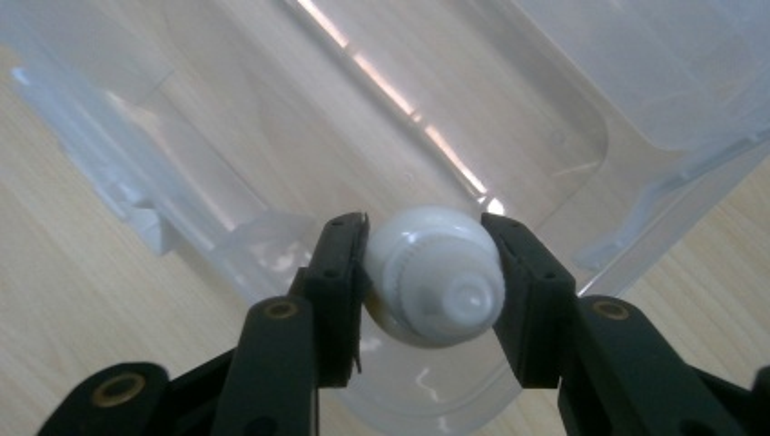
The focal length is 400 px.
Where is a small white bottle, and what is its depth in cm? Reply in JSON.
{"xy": [431, 264], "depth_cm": 7.5}
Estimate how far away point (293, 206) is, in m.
0.23
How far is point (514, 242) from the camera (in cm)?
9.0
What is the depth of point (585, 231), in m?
0.23
